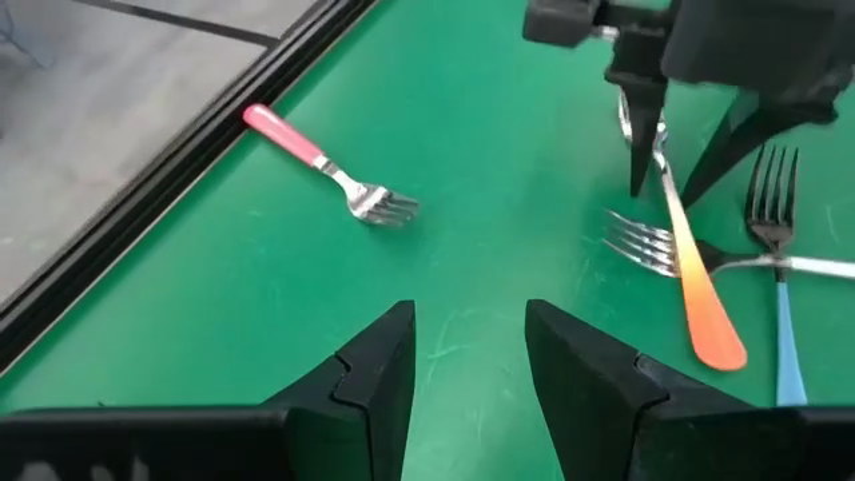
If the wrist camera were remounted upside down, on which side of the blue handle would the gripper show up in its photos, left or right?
right
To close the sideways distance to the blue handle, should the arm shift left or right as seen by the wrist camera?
right
